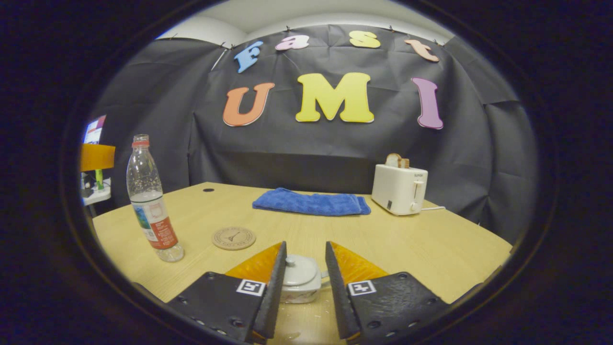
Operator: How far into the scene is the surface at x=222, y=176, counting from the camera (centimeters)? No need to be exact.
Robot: 80
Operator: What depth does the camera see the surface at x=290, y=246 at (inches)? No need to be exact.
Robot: 11
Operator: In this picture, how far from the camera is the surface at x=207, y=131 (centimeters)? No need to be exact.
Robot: 77
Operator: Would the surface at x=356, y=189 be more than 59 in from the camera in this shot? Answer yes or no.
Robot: no
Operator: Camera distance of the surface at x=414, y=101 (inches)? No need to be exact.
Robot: 20
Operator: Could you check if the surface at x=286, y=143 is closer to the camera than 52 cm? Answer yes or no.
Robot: no
